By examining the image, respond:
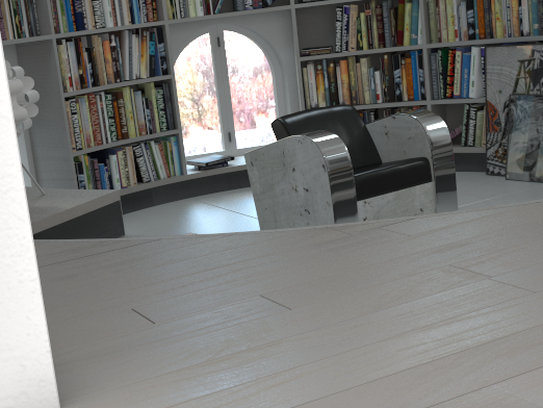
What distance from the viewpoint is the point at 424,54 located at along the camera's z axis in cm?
650

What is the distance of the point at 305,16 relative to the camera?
695 cm

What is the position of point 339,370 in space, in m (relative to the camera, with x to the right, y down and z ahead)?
(0.11, 0.27, 1.53)

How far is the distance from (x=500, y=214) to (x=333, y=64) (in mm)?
4427

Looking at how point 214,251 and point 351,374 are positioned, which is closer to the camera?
point 351,374

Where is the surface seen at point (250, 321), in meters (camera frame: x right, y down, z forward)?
(-0.04, 0.23, 1.81)

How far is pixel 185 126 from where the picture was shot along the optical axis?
33.1 m

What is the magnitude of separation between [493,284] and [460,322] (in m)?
0.22

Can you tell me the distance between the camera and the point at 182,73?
108 ft

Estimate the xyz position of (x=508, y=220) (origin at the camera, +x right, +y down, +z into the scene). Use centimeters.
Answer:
(59, 4, 237)

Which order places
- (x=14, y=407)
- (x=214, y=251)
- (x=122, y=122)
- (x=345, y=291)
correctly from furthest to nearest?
(x=122, y=122) → (x=214, y=251) → (x=345, y=291) → (x=14, y=407)

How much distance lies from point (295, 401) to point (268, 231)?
1.11 m

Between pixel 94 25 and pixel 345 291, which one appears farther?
pixel 94 25

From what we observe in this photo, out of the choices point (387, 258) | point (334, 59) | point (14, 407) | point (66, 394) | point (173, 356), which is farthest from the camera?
point (334, 59)

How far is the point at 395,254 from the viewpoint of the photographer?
217cm

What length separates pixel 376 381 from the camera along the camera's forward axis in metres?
1.47

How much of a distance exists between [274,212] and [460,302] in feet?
10.1

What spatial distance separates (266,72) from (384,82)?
27663mm

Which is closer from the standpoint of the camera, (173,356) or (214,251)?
(173,356)

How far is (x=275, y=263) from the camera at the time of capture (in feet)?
7.19

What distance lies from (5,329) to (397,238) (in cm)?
115

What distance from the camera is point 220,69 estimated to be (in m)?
7.08

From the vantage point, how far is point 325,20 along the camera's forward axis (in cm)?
695
